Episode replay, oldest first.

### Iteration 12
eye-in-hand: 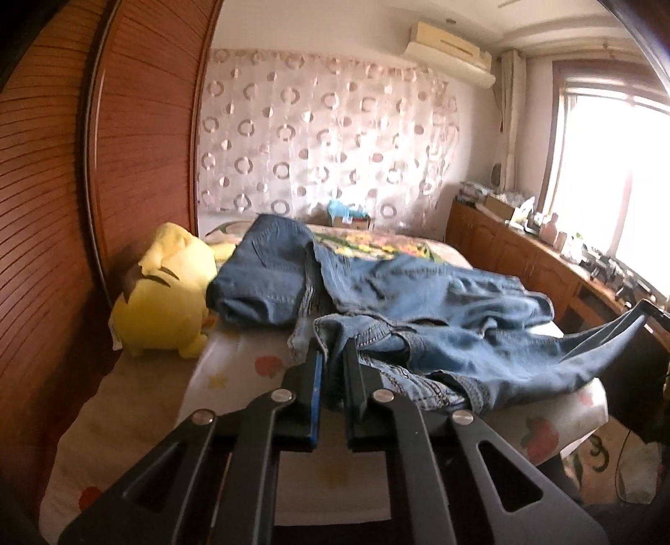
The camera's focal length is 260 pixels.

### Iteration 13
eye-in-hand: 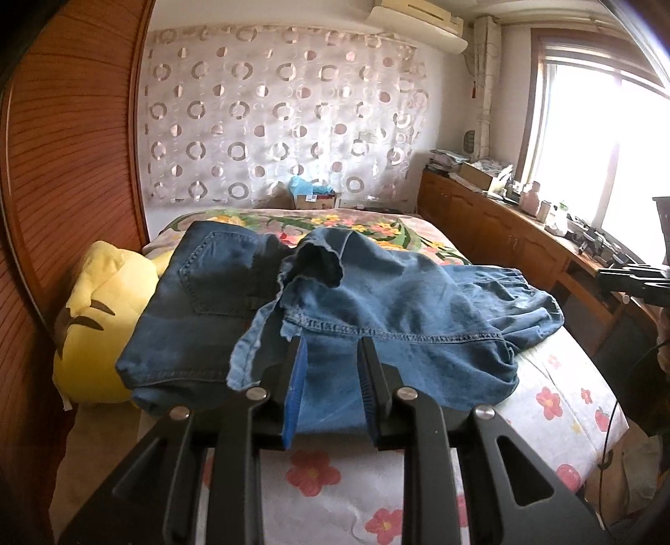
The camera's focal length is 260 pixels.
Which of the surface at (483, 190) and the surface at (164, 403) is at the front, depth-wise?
The surface at (164, 403).
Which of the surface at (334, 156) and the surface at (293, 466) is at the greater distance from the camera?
The surface at (334, 156).
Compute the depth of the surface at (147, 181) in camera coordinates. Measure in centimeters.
~152.9 centimeters.
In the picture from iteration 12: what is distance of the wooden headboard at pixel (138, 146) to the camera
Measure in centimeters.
~54.9 centimeters.
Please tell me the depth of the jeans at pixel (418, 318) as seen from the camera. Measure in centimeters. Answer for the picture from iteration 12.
~35.1 centimeters.
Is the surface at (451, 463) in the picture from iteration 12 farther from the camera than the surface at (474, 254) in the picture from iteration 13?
No.
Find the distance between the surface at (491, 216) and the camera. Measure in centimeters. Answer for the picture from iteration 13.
~145.0 centimeters.
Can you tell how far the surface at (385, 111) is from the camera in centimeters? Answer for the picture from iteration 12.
~176.2 centimeters.
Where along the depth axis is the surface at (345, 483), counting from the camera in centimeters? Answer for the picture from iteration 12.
~16.3 centimeters.
